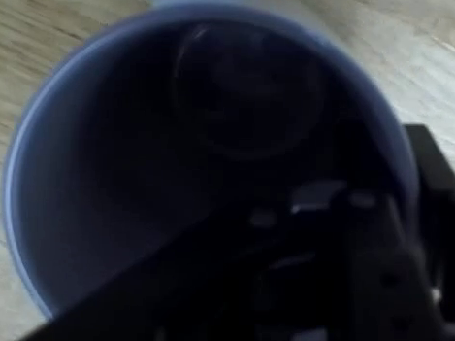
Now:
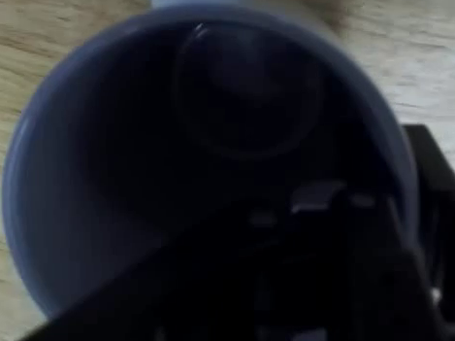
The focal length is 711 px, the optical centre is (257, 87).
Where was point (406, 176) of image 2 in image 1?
on the gripper
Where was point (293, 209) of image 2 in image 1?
on the gripper
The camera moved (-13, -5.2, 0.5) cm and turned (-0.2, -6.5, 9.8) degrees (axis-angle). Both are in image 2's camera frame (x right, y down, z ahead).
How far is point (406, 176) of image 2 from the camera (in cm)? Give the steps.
In image 1: it moves with the camera, so can't triangulate
Depth ≈ 13.8 cm
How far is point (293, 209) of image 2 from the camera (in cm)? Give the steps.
In image 1: it moves with the camera, so can't triangulate
Depth ≈ 13.2 cm
